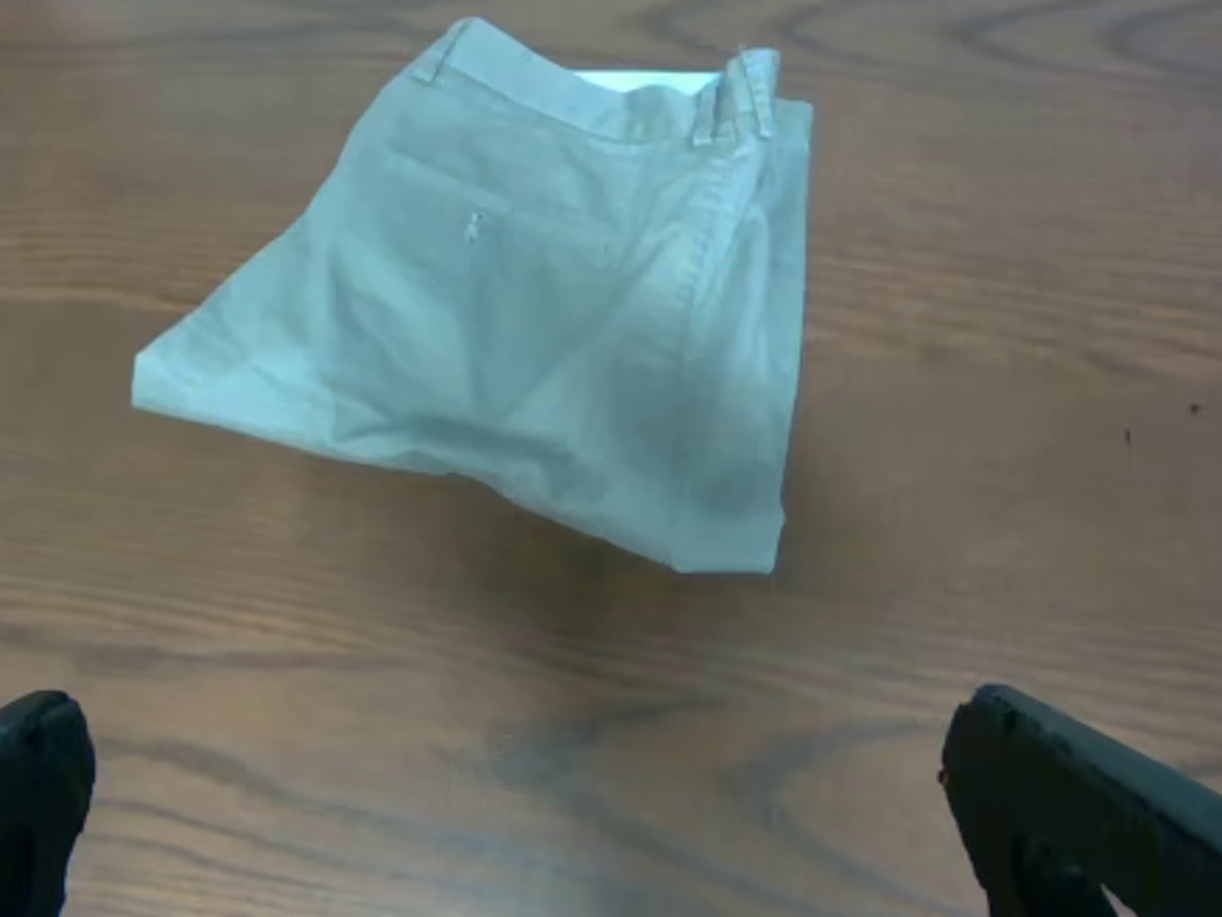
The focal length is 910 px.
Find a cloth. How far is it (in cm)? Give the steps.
Pixel: (510, 320)
Endpoints: (253, 259), (801, 318)
Span in the image = √((801 − 253)² + (318 − 259)²) = 551 px
Physical span ≈ 29.1 cm
Distance from the camera = focal length × physical span / span in the image = 910 × 29.1 / 551 = 48.1 cm
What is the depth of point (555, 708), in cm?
40.0
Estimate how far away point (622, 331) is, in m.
0.435
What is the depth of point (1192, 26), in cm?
56.0
